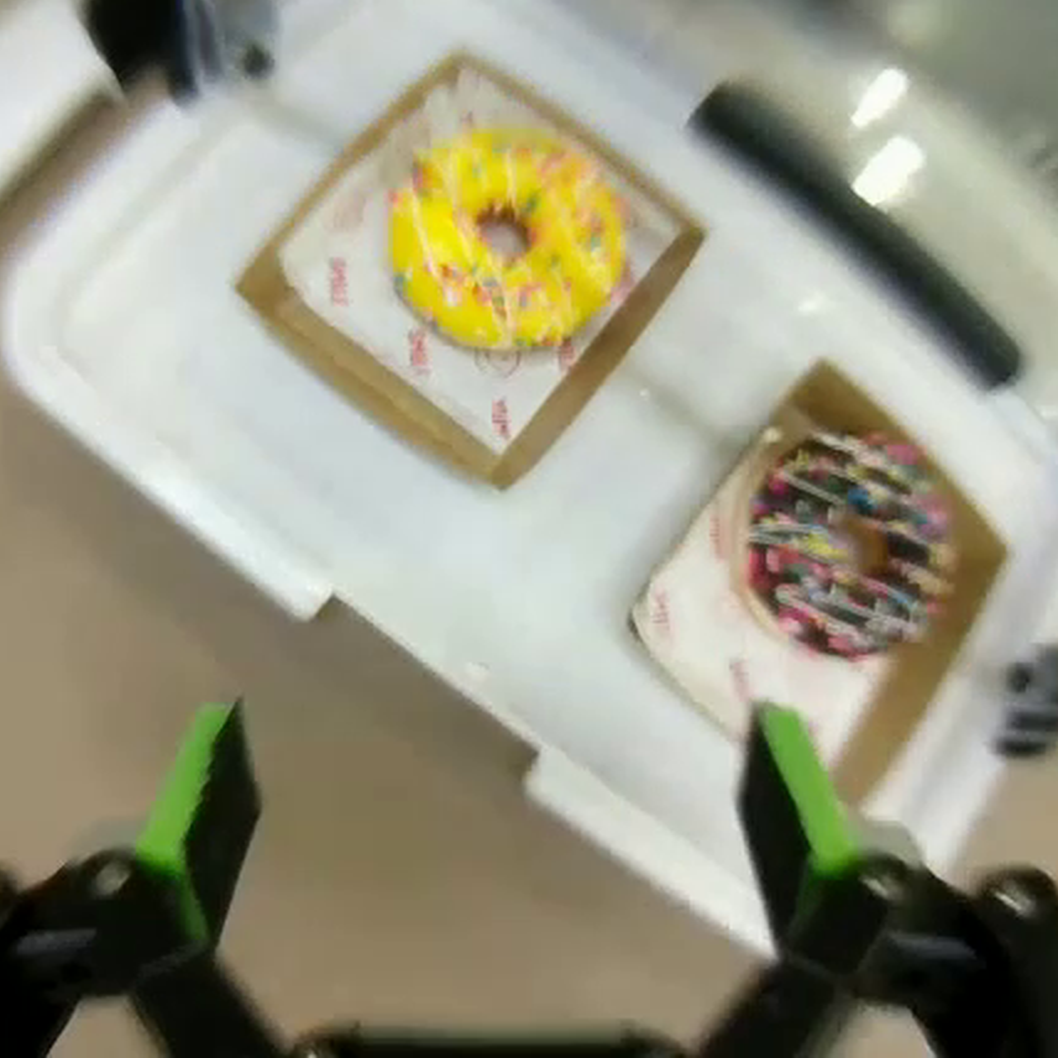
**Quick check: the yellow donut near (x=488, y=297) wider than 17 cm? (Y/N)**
N.

